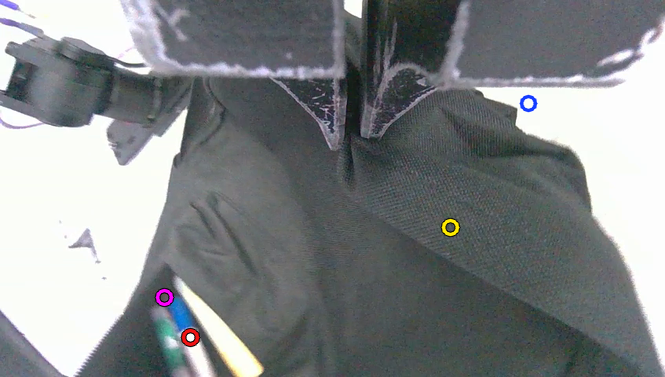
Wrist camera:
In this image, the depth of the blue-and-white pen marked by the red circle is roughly 320 millimetres.
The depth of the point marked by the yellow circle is 131 millimetres.
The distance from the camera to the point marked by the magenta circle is 331 millimetres.
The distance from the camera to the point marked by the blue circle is 255 millimetres.
